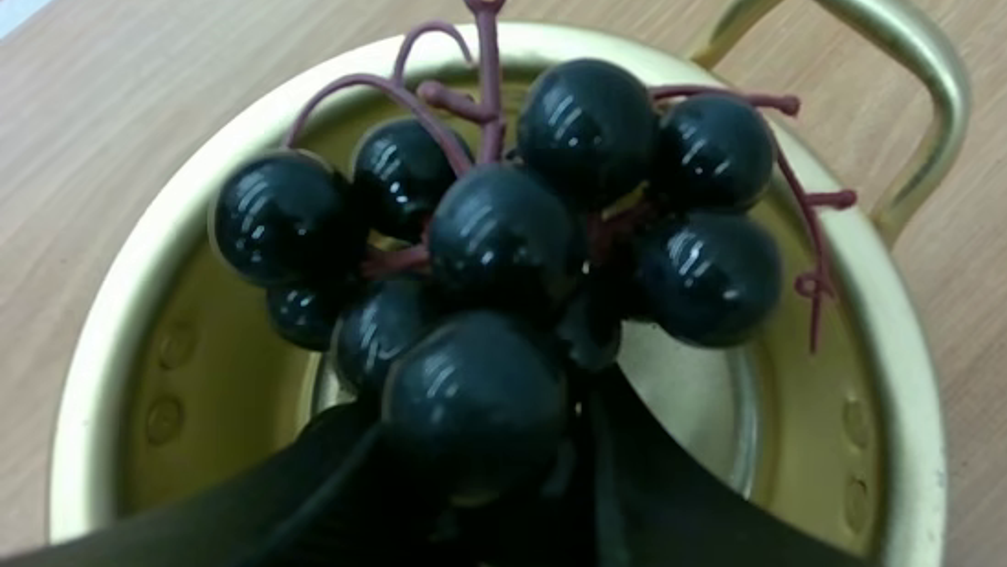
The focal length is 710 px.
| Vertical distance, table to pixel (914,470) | 75 mm |
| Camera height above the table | 206 mm |
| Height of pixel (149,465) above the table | 61 mm |
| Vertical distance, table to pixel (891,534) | 74 mm |
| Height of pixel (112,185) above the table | 0 mm |
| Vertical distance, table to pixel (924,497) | 75 mm |
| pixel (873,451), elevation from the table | 71 mm |
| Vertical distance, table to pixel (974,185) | 0 mm |
